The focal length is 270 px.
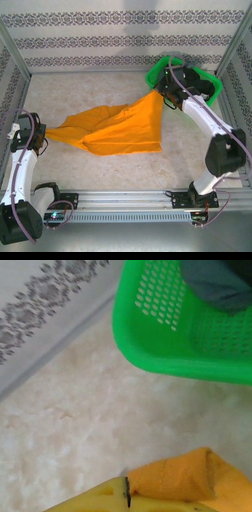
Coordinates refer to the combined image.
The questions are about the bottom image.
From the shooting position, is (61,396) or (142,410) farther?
(61,396)

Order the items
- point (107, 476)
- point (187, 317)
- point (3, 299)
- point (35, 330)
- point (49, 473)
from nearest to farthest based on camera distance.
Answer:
point (187, 317), point (107, 476), point (3, 299), point (49, 473), point (35, 330)

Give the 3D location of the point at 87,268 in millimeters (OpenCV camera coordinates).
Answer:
(-54, -169, 390)

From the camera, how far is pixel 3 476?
1.644 ft

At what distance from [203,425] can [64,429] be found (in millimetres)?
226

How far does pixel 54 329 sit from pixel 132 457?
10.41 inches

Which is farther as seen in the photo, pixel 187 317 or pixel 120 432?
pixel 120 432

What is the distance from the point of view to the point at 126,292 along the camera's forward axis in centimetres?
27.6

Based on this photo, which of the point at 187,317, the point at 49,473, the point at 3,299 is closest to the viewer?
the point at 187,317

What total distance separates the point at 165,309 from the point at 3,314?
260 millimetres

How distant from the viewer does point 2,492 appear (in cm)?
49.2

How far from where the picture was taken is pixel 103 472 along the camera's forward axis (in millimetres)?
365

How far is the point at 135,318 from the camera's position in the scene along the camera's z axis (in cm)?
27.7

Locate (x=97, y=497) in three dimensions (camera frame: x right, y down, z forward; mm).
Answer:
(-8, 31, 76)

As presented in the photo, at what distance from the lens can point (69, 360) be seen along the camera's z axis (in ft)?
1.495

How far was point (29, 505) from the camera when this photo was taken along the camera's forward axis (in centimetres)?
44.1

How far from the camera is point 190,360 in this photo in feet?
0.719

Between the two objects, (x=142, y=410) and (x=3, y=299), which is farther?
(x=3, y=299)

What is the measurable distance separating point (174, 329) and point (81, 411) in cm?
18.9

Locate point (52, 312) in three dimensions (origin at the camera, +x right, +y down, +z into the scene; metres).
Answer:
(-0.119, -0.118, 0.441)

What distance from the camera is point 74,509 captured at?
0.070 metres

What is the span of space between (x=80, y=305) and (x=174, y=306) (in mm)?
188

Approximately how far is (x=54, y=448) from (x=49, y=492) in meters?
0.068
